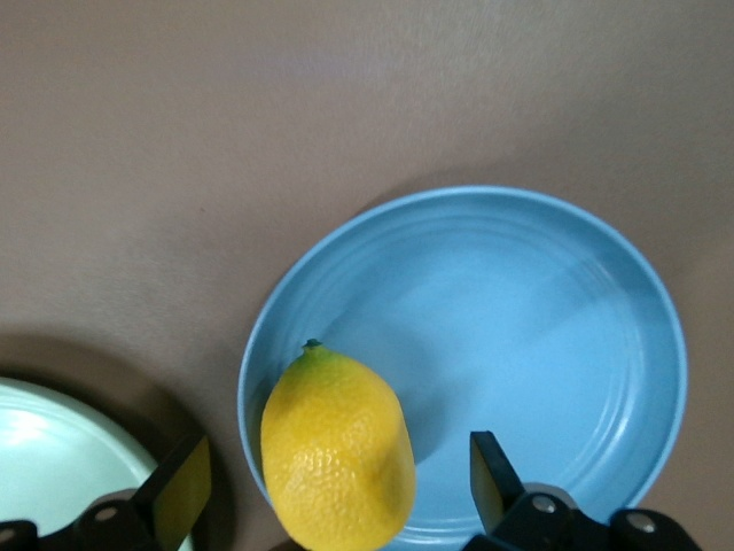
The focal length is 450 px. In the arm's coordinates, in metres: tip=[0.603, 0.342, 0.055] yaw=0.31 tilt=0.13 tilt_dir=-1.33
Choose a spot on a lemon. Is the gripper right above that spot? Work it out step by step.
Lemon: pixel (340, 455)
Spot straight below the gripper: (340, 439)
Offset right in the image ≈ 0.001 m
Offset up in the image ≈ -0.001 m
Image right, in the arm's axes = (cos(yaw), sin(yaw)) = (cos(0.31), sin(0.31)) = (0.952, 0.305)
Image up, in the arm's axes = (-sin(yaw), cos(yaw)) = (-0.305, 0.952)
Move = offset right * image right + offset up * image up = 0.001 * (0.952, 0.305) + (-0.001) * (-0.305, 0.952) = (0.001, -0.001) m
Target = tip + move = (0.603, 0.342) + (0.001, -0.001) = (0.604, 0.341) m
Length of the move = sqrt(0.001^2 + (-0.001)^2) = 0.001 m
Lined up (within 0.02 m)? 0.001 < 0.02, so yes
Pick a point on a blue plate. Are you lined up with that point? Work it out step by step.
Blue plate: pixel (528, 333)
Spot straight below the gripper: (340, 439)
Offset right in the image ≈ 0.083 m
Offset up in the image ≈ 0.023 m
Image right, in the arm's axes = (cos(yaw), sin(yaw)) = (cos(0.31), sin(0.31)) = (0.952, 0.305)
Image up, in the arm's axes = (-sin(yaw), cos(yaw)) = (-0.305, 0.952)
Move = offset right * image right + offset up * image up = 0.083 * (0.952, 0.305) + 0.023 * (-0.305, 0.952) = (0.072, 0.047) m
Target = tip + move = (0.603, 0.342) + (0.072, 0.047) = (0.675, 0.389) m
Length of the move = sqrt(0.072^2 + 0.047^2) = 0.086 m
Lined up (within 0.02 m)? 0.086 >= 0.02, so no
